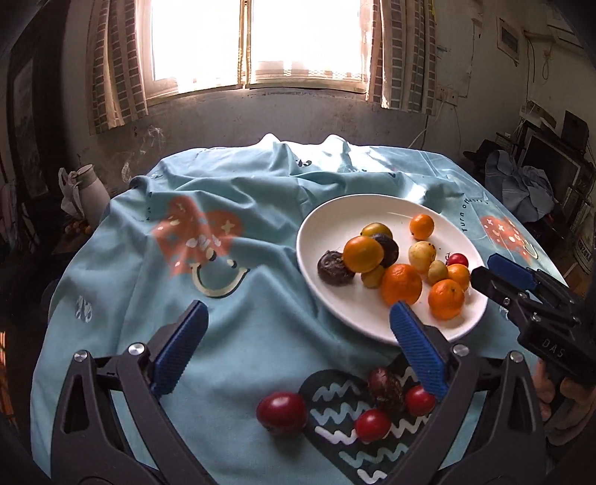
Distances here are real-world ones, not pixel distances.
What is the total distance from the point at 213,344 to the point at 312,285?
0.11 meters

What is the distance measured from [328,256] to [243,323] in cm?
11.7

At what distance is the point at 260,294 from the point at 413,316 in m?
0.17

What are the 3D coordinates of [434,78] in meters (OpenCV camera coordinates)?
(0.590, -0.685, 0.683)

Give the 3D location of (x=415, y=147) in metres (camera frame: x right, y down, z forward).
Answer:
(0.619, -0.465, 1.025)

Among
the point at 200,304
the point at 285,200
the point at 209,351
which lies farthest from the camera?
the point at 285,200

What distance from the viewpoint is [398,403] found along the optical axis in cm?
13.2

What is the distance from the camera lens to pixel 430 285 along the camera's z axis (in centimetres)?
24.5

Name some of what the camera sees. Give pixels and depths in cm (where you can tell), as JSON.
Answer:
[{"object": "tablecloth", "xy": [224, 299], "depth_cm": 23.8}, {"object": "white plate", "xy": [328, 295]}, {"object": "white kettle", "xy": [88, 190]}, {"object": "dark passion fruit", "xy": [386, 384], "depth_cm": 13.7}]

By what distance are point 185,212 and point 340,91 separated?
3.026 feet

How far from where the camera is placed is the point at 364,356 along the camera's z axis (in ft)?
0.58

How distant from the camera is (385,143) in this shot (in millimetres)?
1050

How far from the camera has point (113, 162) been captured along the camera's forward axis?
0.86 metres

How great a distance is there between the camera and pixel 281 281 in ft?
0.79

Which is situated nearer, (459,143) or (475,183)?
(475,183)

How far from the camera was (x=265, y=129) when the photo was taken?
37.84 inches

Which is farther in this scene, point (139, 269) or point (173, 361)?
point (139, 269)

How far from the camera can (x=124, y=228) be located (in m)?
0.26
